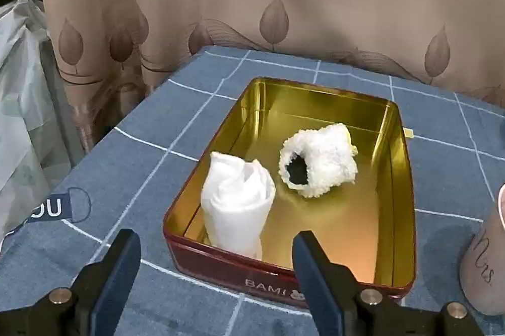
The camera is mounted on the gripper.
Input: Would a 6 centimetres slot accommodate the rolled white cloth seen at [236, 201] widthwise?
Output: Yes.
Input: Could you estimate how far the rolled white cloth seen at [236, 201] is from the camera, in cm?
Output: About 18.1 centimetres.
